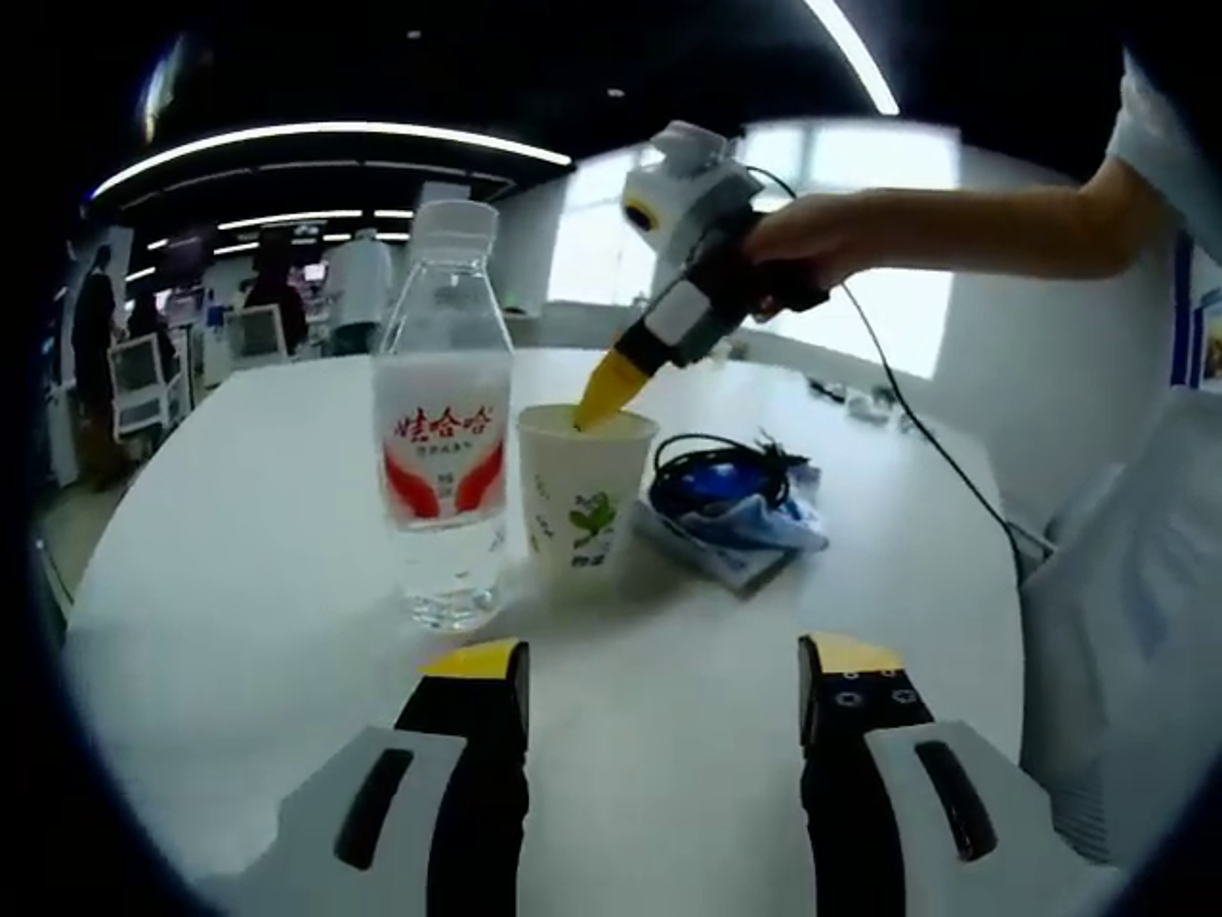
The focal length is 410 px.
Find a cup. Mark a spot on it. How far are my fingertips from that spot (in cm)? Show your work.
Where the fingertips would meet: pixel (643, 627), depth ≈ 12.4 cm
Cup: pixel (585, 488), depth ≈ 17.8 cm
Ahead = object depth - fingertip depth = 17.8 - 12.4 = 5.4 cm
Right of the fingertips ≈ -2.7 cm
Down from the fingertips ≈ -4.3 cm
Straight-line distance = √(ahead² + right² + down²) = √(5.4² + (-2.7)² + (-4.3)²) = 7.4 cm
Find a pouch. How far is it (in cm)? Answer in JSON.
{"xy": [736, 530], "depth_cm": 25.1}
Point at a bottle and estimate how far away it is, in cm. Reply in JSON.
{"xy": [443, 425], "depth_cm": 12.2}
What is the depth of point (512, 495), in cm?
29.2
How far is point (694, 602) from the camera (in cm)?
21.3
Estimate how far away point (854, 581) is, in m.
0.25
